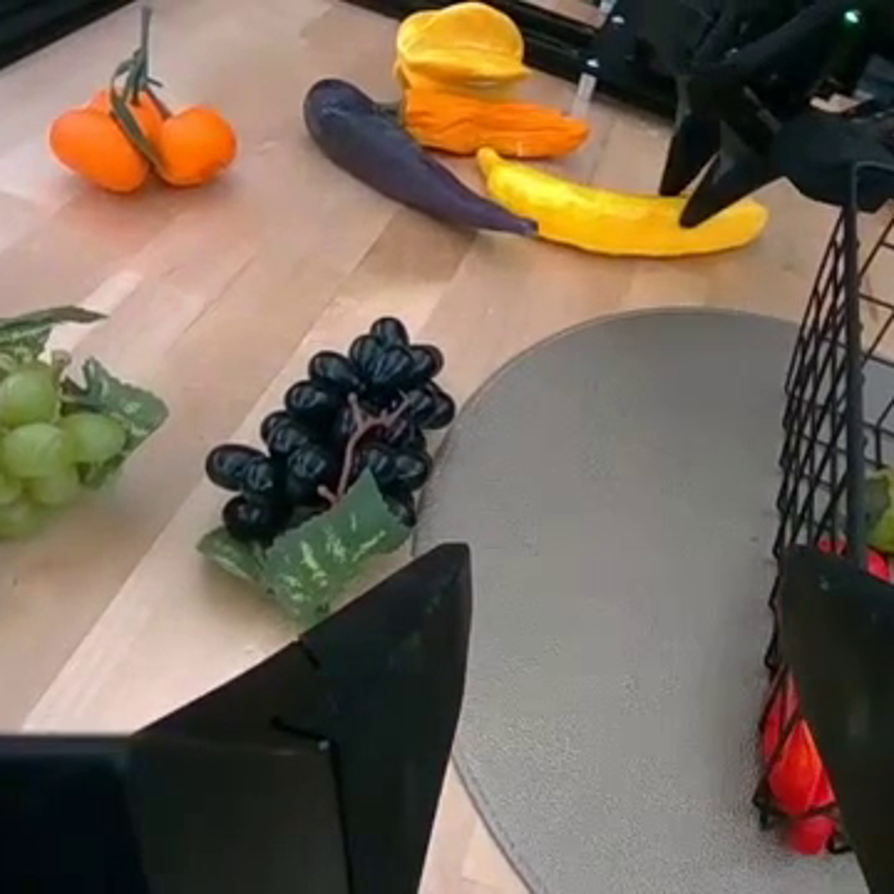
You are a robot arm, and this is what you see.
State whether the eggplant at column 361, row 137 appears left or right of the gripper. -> left
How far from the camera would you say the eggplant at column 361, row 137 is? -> 17.9 inches
